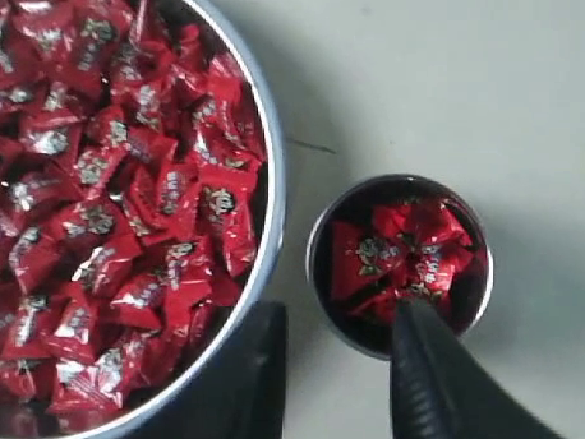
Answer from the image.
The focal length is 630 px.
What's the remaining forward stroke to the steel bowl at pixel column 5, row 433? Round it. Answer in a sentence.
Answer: In the gripper's forward direction, the gap from the tips to the steel bowl at pixel column 5, row 433 measures 0.12 meters.
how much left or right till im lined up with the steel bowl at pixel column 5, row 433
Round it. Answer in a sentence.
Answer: The arm's lateral step to align the jaws with the steel bowl at pixel column 5, row 433 is 0.15 meters left.
